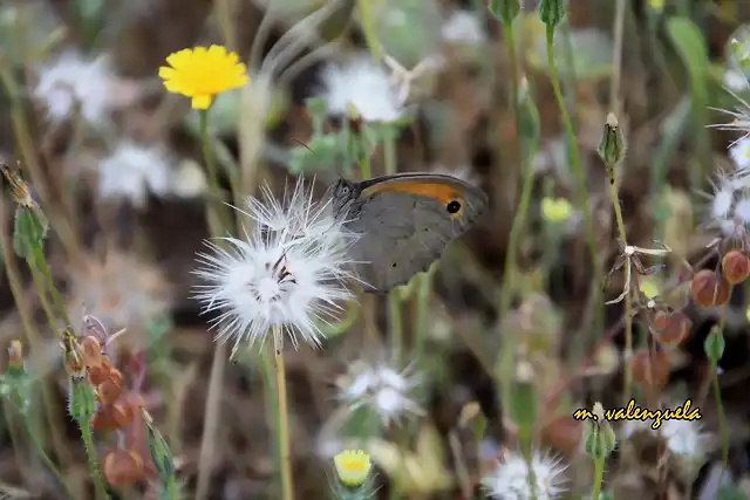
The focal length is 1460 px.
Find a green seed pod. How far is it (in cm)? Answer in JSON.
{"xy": [599, 435], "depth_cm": 23.7}
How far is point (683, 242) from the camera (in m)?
0.315
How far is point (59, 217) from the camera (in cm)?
34.6
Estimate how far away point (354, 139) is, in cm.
27.5
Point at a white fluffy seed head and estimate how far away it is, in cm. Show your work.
Position in the image: (278, 273)
Edges: (217, 340), (331, 214)
Span in pixels = sqrt((331 - 217)**2 + (340 - 214)**2) = 170 px
Actual span ~ 3.0 cm
Depth = focal length * actual span / span in pixels = 1460 * 3.0 / 170 = 25.8 cm
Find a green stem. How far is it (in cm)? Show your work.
Position in the image: (578, 177)
Edges: (547, 27), (601, 327)
Span in pixels = sqrt((601 - 547)**2 + (327 - 27)**2) = 305 px
Actual span ~ 6.0 cm
Depth = focal length * actual span / span in pixels = 1460 * 6.0 / 305 = 28.7 cm
